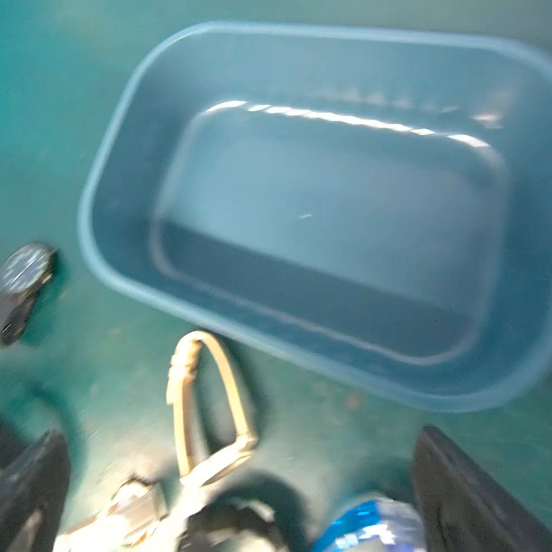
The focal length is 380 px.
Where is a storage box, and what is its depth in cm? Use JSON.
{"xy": [99, 224], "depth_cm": 23.9}
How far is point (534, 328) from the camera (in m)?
0.159
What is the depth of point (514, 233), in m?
0.207
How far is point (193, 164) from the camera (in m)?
0.291
